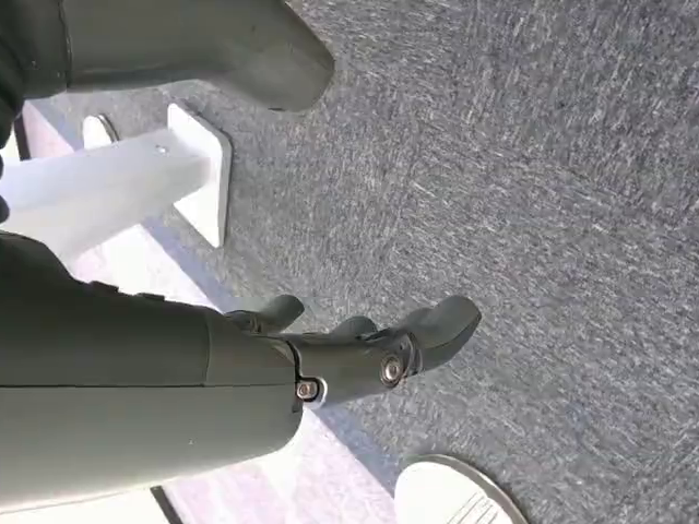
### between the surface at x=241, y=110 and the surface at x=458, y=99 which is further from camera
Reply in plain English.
That would be the surface at x=241, y=110.

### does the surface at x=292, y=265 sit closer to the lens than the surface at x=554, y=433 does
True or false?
false

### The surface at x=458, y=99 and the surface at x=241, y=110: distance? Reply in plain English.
Looks like 0.539 m.

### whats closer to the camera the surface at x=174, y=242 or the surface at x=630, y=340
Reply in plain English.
It's the surface at x=630, y=340.

